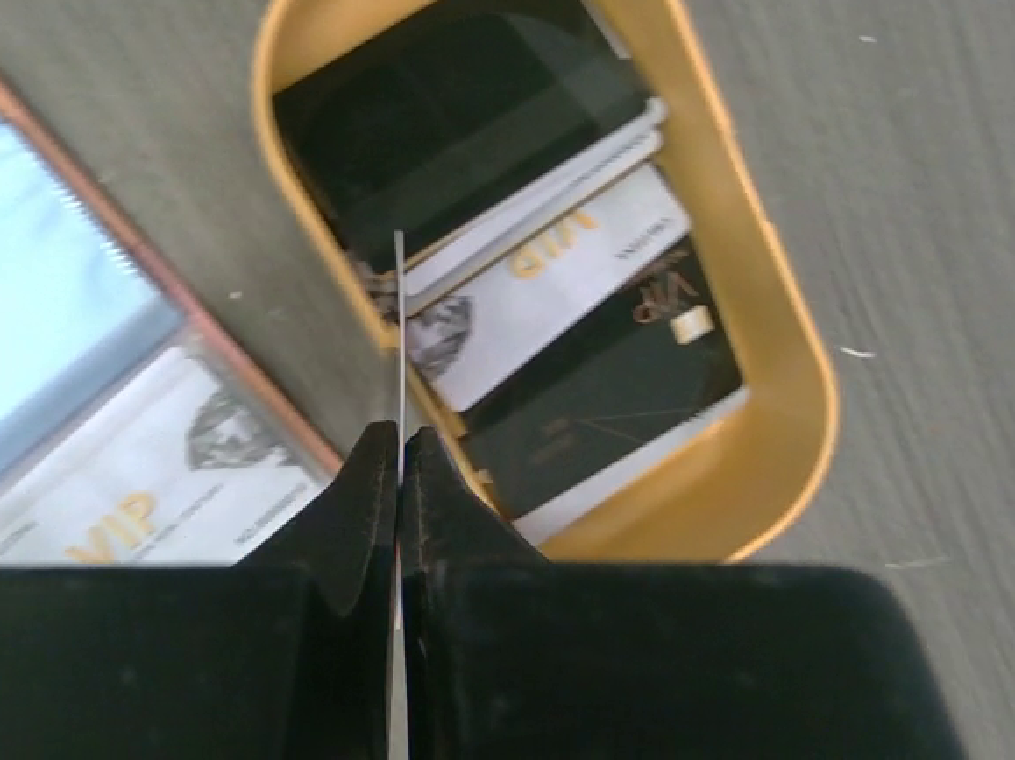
**Question:** For my lab report, what is the width of the pale VIP card at [496, 321]?
**Answer:** roughly 0.026 m

**Question:** How far is the black VIP credit card at [491, 84] from me, looking through this camera?
**Answer:** Its depth is about 0.193 m.

**Question:** How long would the pale VIP card at [496, 321] be if I held it up to a ruler?
**Answer:** It comes to about 0.085 m.

